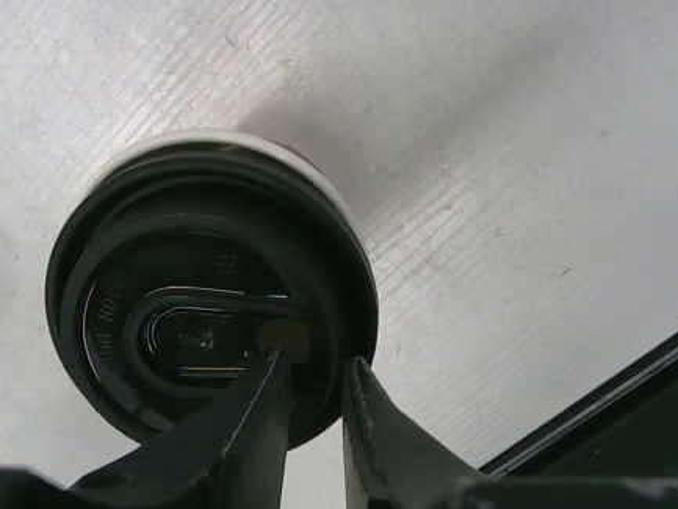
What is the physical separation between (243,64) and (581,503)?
9.05 inches

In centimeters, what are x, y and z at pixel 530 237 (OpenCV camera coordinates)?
(8.0, -0.7, 25.8)

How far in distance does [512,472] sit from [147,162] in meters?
0.235

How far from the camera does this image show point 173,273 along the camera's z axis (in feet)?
0.484

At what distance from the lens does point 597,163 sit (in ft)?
0.812

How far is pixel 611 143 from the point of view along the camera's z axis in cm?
24.5

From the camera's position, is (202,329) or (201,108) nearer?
(202,329)

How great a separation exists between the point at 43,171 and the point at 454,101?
16.9 centimetres

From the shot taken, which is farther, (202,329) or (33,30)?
(33,30)

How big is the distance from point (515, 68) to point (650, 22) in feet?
0.165

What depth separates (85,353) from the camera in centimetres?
15.7

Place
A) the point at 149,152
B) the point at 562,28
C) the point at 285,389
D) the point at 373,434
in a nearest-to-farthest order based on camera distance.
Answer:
1. the point at 373,434
2. the point at 285,389
3. the point at 149,152
4. the point at 562,28

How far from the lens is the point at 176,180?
0.492ft

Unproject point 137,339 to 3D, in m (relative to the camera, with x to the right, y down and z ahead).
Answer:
(-0.051, 0.021, 0.154)

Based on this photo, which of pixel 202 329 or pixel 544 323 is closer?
pixel 202 329

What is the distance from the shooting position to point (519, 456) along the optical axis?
0.293m

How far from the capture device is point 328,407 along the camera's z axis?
0.522 feet

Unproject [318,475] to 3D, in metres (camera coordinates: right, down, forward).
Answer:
(-0.010, 0.109, 0.297)

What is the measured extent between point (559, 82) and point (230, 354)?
16.6 cm

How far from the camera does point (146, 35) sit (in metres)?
0.237

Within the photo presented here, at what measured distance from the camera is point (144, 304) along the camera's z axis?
150mm

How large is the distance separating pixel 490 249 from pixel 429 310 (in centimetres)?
3.7

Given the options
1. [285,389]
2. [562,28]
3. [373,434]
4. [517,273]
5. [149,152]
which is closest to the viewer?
[373,434]
